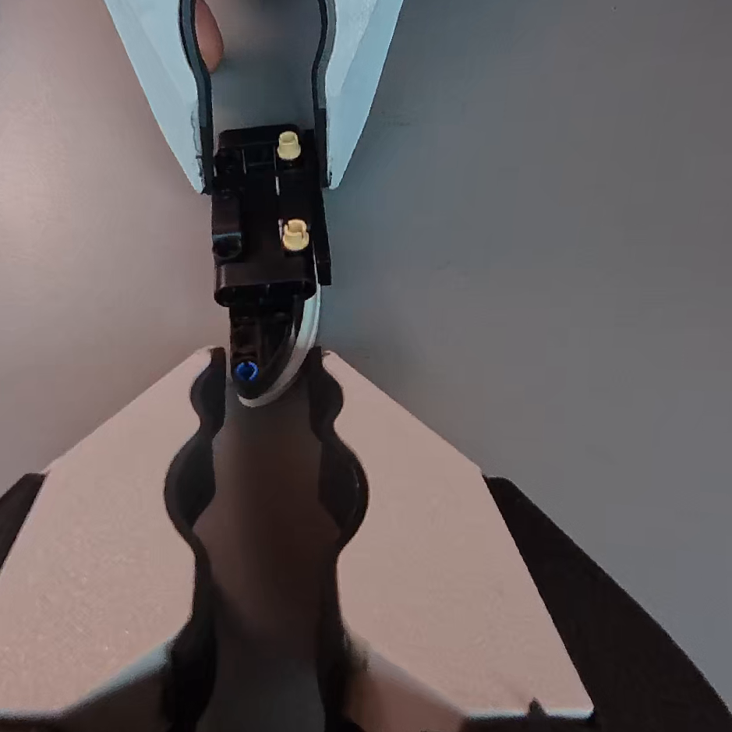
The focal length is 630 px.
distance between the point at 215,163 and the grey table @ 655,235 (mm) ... 114
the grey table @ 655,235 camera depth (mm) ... 177
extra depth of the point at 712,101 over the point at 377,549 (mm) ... 112
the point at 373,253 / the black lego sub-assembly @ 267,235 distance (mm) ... 30
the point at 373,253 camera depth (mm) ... 170
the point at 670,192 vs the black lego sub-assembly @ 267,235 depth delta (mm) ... 29
